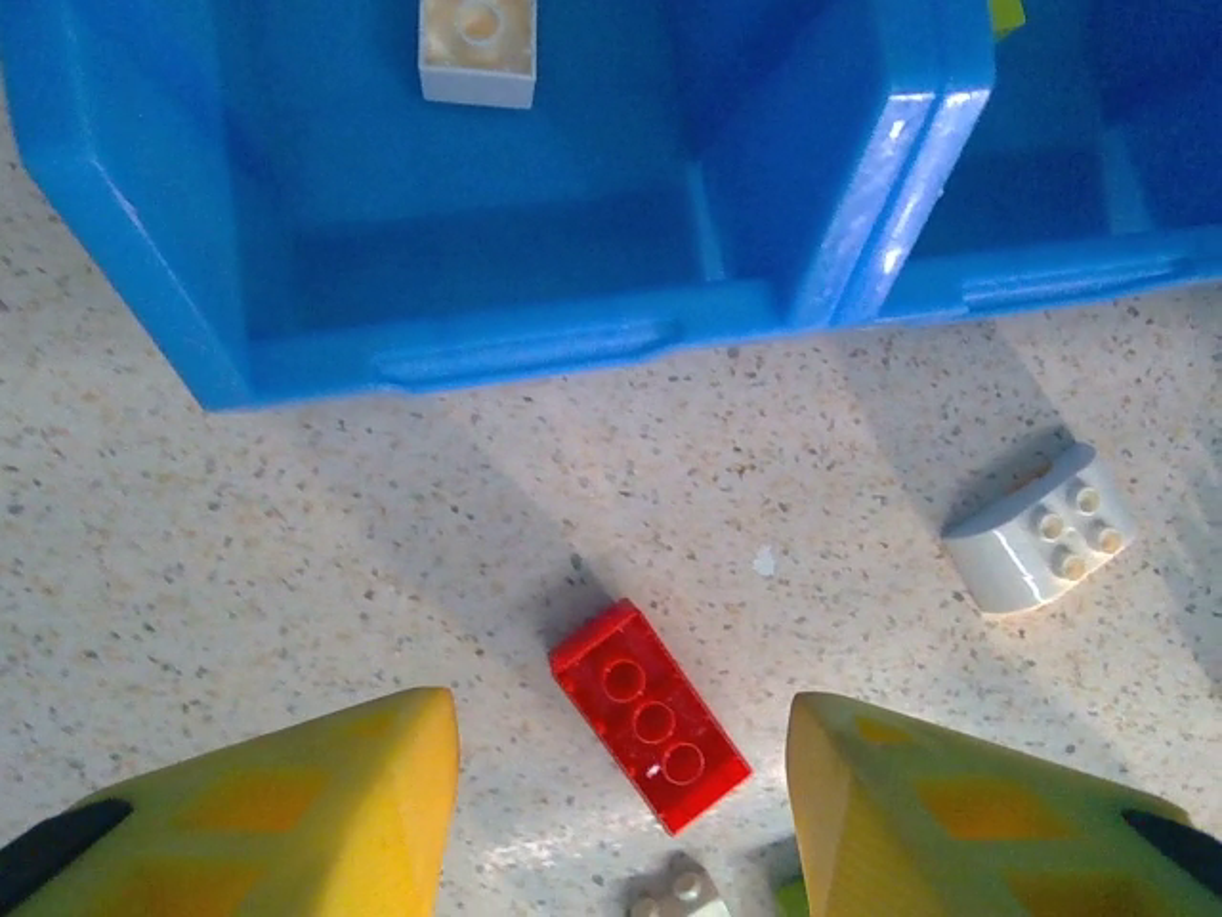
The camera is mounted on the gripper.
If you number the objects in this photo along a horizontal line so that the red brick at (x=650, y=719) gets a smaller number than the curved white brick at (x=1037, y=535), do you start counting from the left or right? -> Left.
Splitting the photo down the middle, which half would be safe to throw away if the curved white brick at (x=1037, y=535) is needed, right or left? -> Left.
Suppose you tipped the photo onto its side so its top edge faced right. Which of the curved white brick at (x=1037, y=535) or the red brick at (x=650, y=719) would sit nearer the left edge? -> The red brick.
